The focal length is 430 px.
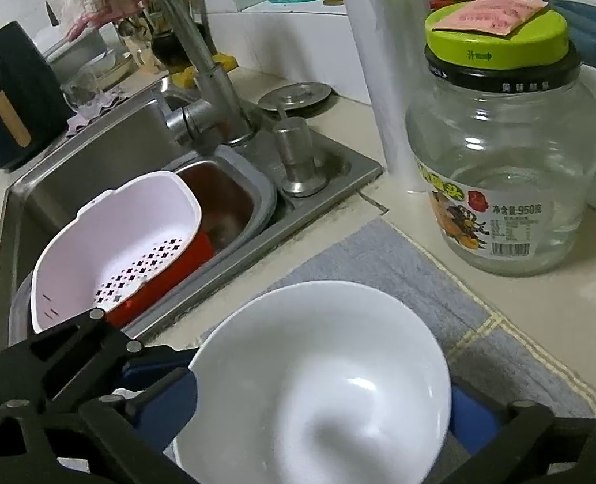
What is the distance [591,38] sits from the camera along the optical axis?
0.187 m

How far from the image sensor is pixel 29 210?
0.682m

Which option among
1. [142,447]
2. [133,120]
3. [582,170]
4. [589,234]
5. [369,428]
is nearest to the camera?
[142,447]

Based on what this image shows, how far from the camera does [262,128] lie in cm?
48.5

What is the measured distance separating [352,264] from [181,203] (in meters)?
0.225

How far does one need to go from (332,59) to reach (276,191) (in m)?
0.182

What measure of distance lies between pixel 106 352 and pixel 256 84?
0.502 meters

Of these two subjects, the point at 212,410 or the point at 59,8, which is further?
the point at 59,8

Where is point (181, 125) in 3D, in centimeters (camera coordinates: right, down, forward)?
(-12.7, -12.8, 44.6)

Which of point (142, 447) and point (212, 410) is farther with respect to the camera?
point (212, 410)

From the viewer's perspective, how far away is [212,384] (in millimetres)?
163

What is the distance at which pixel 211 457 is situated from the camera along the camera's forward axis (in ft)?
0.482

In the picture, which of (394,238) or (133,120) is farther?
(133,120)

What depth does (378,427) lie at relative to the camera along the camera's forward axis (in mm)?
155

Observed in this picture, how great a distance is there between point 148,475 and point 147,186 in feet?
1.439

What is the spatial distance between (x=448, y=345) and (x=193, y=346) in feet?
0.533

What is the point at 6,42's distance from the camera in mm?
680

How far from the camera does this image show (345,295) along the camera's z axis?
165mm

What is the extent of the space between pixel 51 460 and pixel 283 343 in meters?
0.126

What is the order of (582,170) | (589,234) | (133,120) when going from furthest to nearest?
(133,120) → (589,234) → (582,170)

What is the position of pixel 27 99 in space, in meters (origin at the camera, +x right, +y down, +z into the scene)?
(-0.558, -0.303, 0.724)

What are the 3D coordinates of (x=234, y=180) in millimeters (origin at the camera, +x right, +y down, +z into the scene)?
(-64, -63, 428)

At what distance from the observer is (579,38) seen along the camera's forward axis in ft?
0.629
